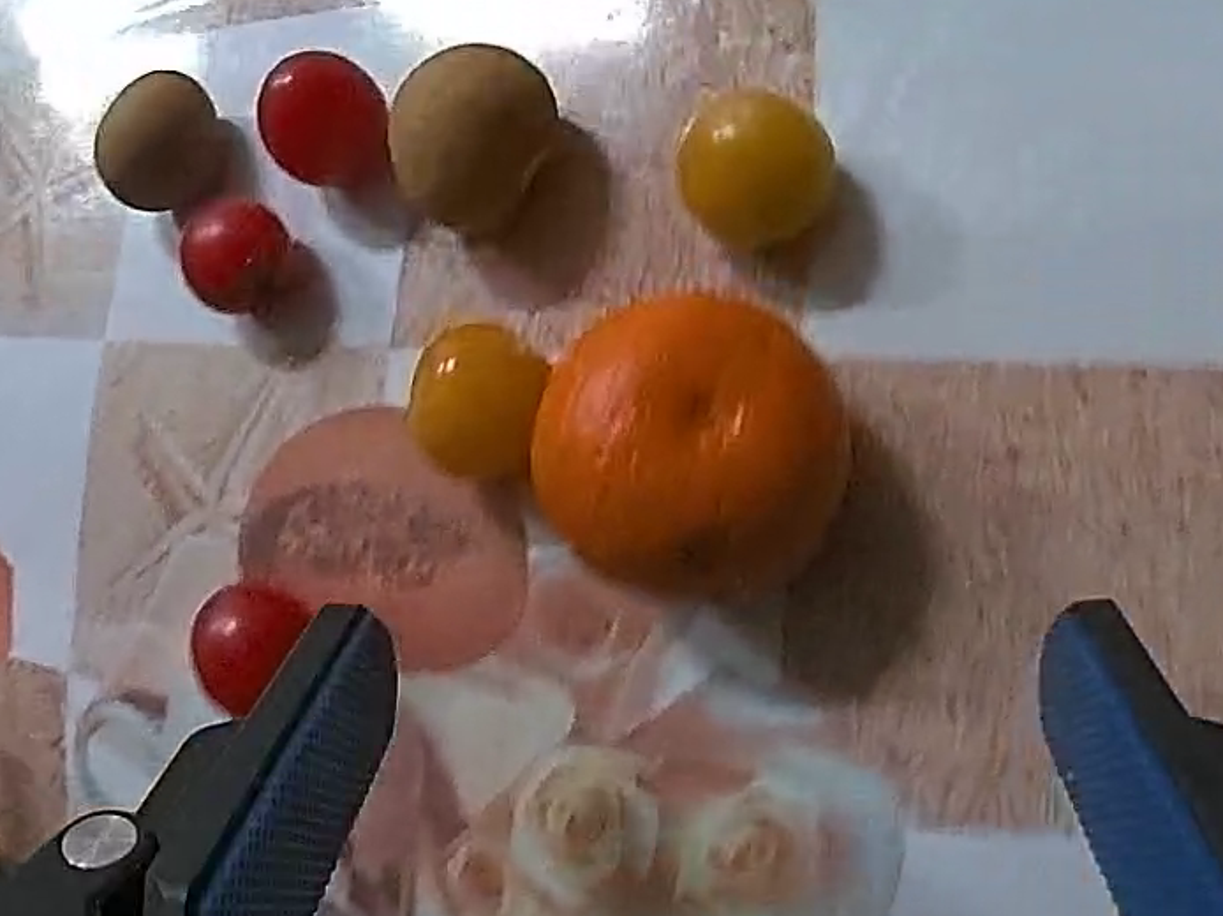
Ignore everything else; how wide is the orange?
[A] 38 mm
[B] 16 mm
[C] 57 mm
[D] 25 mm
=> [A] 38 mm
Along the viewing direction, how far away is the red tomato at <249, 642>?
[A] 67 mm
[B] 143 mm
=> [B] 143 mm
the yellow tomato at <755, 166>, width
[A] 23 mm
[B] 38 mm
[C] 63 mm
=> [A] 23 mm
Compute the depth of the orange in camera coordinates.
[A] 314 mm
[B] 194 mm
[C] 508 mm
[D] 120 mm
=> [D] 120 mm
